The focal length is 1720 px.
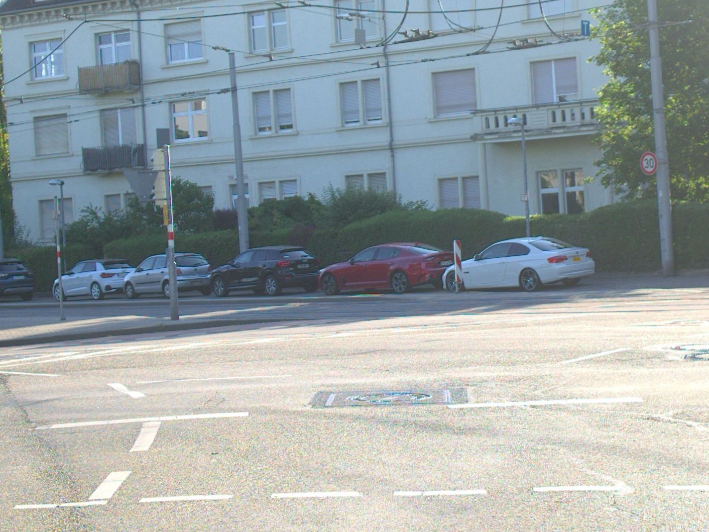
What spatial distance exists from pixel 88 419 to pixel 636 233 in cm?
3426

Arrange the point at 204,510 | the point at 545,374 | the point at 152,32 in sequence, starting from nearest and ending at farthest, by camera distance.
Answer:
the point at 204,510
the point at 545,374
the point at 152,32

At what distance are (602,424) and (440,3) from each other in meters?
59.6

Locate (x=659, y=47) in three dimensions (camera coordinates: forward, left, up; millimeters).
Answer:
(48622, -8636, 6140)

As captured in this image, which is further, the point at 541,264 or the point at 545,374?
the point at 541,264

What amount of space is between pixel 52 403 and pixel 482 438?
4861mm

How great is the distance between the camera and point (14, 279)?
65.5 m

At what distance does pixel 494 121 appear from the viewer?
67.8 m

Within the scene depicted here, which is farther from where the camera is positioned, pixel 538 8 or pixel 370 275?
pixel 538 8

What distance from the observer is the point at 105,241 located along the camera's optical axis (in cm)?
6808

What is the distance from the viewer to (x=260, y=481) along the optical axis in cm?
1004

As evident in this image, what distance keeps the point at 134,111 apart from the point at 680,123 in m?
36.9

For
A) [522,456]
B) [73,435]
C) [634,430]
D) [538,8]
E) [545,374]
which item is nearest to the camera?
[522,456]

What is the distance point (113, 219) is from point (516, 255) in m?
27.6

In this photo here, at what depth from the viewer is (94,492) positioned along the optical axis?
32.6ft

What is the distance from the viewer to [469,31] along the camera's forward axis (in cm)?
6996

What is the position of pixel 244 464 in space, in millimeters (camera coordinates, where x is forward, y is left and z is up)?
(10756, 687, -1231)

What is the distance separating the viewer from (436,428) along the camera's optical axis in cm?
1222

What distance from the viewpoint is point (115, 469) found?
10938mm

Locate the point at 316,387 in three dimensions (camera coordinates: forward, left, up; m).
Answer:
(15.42, 0.34, -1.08)

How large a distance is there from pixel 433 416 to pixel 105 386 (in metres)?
4.50

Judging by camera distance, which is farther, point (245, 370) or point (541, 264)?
point (541, 264)

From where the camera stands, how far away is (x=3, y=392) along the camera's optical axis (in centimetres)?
1638
